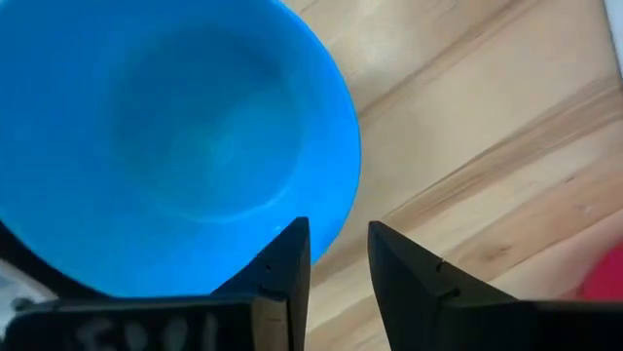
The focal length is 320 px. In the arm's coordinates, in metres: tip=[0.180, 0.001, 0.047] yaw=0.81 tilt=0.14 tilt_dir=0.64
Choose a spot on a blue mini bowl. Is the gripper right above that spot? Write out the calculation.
Blue mini bowl: pixel (185, 136)
Where the gripper would land: (334, 211)
Error right in the image ≈ -0.060 m
Error up in the image ≈ 0.024 m
Image right, in the arm's axes = (cos(yaw), sin(yaw)) = (cos(0.81), sin(0.81)) = (0.689, 0.724)
Image up, in the arm's axes = (-sin(yaw), cos(yaw)) = (-0.724, 0.689)
Move = error right × image right + error up × image up = -0.060 × (0.689, 0.724) + 0.024 × (-0.724, 0.689) = (-0.059, -0.027) m
New position = tip + move = (0.180, 0.001) + (-0.059, -0.027) = (0.121, -0.026) m
Length of the move = √((-0.059)² + (-0.027)²) = 0.065 m
Lined up (within 0.02 m)? 0.065 ≥ 0.02, so no
